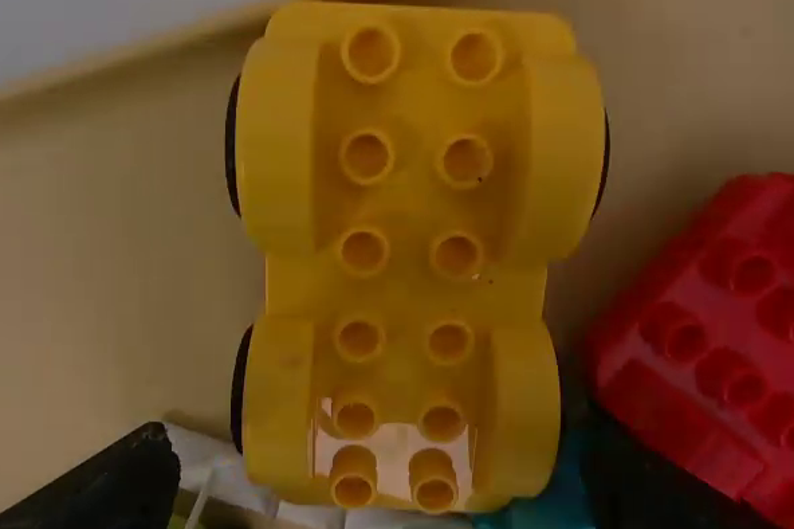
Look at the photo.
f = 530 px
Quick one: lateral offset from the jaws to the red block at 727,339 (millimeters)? Something like 66 millimeters right.
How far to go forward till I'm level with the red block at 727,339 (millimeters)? About 12 millimeters along the axis.
